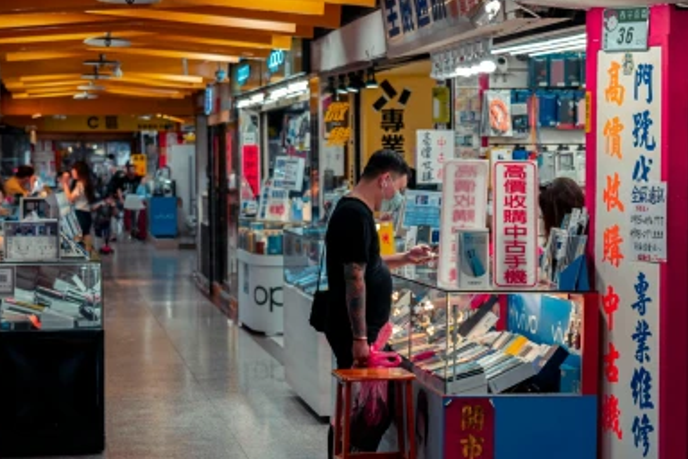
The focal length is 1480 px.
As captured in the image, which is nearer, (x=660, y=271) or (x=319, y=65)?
(x=660, y=271)

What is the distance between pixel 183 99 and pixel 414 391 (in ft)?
61.4

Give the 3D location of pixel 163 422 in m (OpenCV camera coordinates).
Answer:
(-1.15, 1.23, 9.54)

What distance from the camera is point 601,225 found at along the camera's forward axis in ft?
20.1

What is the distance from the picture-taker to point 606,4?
6.07 metres

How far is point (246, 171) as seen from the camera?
16.5m

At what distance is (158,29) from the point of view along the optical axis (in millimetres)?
12578

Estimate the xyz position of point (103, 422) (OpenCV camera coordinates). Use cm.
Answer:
(-137, 110, 852)

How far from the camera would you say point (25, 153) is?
4080 centimetres

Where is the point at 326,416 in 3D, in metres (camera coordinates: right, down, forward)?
(-0.11, 1.20, 9.52)

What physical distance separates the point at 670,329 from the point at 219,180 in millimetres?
14086

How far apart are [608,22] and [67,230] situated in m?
4.36

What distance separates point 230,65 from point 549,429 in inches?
477

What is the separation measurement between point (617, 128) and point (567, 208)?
1.21m

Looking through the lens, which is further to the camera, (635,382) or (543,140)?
(543,140)

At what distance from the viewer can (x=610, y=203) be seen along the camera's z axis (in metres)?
6.06

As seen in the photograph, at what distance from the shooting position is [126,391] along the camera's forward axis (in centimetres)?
1085

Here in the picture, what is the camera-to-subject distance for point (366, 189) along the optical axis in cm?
670

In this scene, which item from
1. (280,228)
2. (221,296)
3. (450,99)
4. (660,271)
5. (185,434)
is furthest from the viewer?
(221,296)

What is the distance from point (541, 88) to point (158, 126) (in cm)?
2574

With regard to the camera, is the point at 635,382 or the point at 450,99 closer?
the point at 635,382

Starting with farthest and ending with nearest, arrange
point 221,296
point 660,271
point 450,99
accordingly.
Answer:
point 221,296 > point 450,99 > point 660,271

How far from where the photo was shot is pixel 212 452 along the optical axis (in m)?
8.50
